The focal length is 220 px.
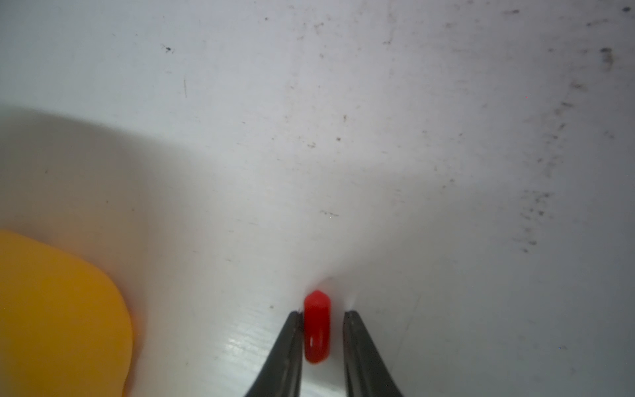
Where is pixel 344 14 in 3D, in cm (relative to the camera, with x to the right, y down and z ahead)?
(1.2, -8.0, 10.4)

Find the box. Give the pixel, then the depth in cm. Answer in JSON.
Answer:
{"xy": [62, 309], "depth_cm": 8.9}

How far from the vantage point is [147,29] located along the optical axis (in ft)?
0.389

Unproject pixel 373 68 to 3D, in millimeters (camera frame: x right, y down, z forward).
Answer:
(25, -54, 101)

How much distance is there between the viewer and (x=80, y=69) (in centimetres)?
12.3

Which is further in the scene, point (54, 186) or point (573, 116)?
point (54, 186)

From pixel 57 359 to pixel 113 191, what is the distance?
68 mm

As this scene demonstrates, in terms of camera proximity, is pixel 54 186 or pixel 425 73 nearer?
pixel 425 73

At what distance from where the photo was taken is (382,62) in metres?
0.100

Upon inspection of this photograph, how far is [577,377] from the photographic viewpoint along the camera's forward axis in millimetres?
84

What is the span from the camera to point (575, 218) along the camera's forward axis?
86mm

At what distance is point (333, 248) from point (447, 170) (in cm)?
5.8

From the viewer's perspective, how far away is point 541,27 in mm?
92

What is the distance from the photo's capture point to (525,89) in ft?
0.300

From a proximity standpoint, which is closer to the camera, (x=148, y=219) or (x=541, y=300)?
(x=541, y=300)

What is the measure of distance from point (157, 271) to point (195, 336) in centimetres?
3.5

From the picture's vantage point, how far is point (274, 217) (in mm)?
103

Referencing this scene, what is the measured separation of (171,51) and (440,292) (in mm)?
168
